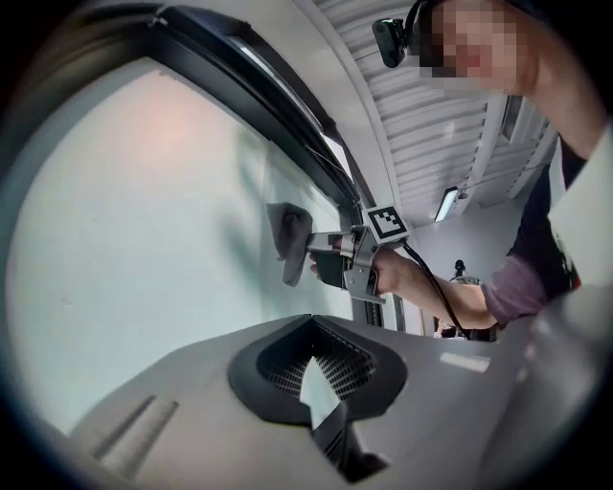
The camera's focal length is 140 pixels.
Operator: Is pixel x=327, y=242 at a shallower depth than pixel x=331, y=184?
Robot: yep
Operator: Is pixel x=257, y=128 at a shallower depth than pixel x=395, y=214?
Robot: nope
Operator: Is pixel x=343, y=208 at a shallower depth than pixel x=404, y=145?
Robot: yep
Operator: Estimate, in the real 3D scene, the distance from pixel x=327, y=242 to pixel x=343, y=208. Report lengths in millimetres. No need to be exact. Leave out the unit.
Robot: 444
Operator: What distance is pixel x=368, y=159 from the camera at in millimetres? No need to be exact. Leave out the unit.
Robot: 1395
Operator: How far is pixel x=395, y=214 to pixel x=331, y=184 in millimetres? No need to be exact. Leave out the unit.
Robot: 341
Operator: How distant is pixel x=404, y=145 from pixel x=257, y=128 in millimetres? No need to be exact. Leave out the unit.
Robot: 1913
